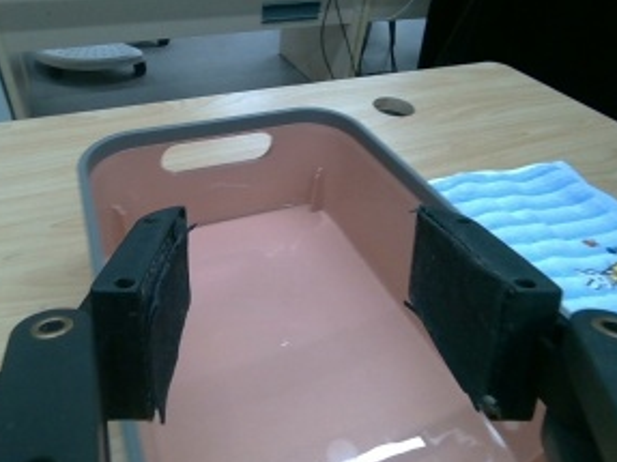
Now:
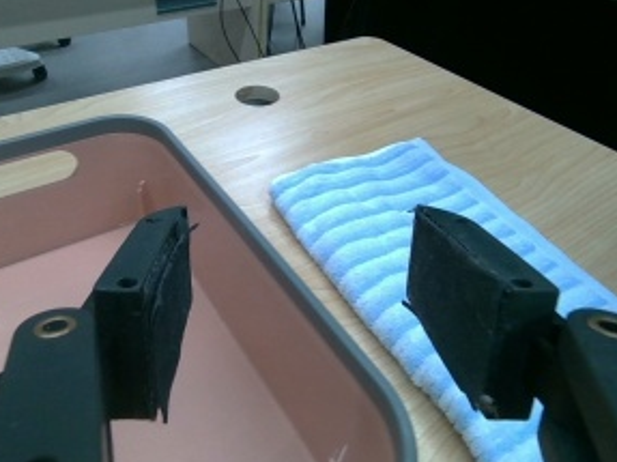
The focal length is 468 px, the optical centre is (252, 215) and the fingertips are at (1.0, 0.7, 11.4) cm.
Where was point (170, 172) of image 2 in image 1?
[353, 163]
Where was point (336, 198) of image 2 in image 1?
[486, 206]
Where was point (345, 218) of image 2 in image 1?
[497, 224]
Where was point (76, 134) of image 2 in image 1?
[277, 120]
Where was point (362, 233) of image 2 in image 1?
[515, 238]
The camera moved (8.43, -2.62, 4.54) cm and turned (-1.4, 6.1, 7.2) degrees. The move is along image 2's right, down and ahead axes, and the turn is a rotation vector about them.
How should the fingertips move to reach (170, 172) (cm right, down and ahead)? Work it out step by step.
Match in image 1: (353, 163)
Lens distortion: small
Corrected for the turn = (353, 163) rotated by (1.4, -6.1, -7.2) degrees = (294, 143)
Disparity in x = 294 - 170 = 124 px
Pixels from centre = 294 - 252 = 42 px
Depth = (focal length * move right - pixels from centre * move ahead) / disparity = (468 * 8.43 - 42 * 4.54) / 124 = (3945.24 - 190.68) / 124 = 3754.56 / 124 = 30.3 cm
Right of the camera = (x - centre x) * depth / focal length = (170 - 252) * 30.3 / 468 = -5.3 cm
Down from the camera = (y - centre y) * depth / focal length = (172 - 215) * 30.3 / 468 = -2.8 cm
From the fingertips = (right, down, depth) - fingertips = (-5.3, -2.8, 30.3) - (1.0, 0.7, 11.4) = (-6.3, -3.5, 18.9) cm
Between the fingers? no
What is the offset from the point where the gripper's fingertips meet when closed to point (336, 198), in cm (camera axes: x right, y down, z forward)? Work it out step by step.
Match in image 1: (486, 206)
Lens distortion: small
Corrected for the turn = (486, 206) rotated by (1.4, -6.1, -7.2) degrees = (424, 170)
Disparity in x = 424 - 336 = 88 px
Pixels from centre = 424 - 252 = 172 px
Depth = (focal length * move right - pixels from centre * move ahead) / disparity = (468 * 8.43 - 172 * 4.54) / 88 = (3945.24 - 780.88) / 88 = 3164.36 / 88 = 36.0 cm
Right of the camera = (x - centre x) * depth / focal length = (336 - 252) * 36.0 / 468 = 6.5 cm
Down from the camera = (y - centre y) * depth / focal length = (198 - 215) * 36.0 / 468 = -1.3 cm
From the fingertips = (right, down, depth) - fingertips = (6.5, -1.3, 36.0) - (1.0, 0.7, 11.4) = (5.5, -2.0, 24.6) cm
Between the fingers? no
